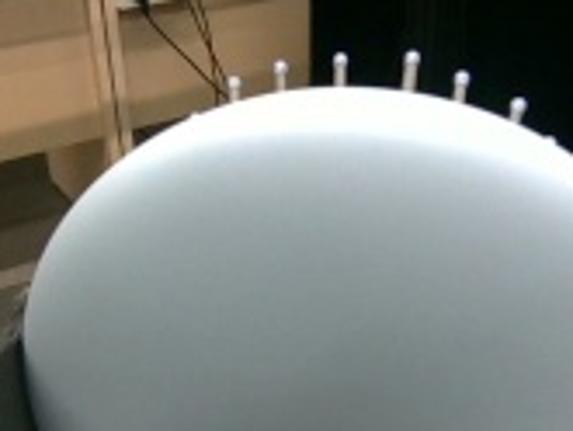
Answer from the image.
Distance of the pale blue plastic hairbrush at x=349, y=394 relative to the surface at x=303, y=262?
0.5 in
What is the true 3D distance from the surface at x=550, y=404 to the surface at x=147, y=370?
1.6 in
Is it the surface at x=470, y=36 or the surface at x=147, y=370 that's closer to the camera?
the surface at x=147, y=370
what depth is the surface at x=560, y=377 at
2.8 in
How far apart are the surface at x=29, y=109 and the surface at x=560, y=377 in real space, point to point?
67.7 in
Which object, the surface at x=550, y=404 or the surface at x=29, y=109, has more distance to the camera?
the surface at x=29, y=109
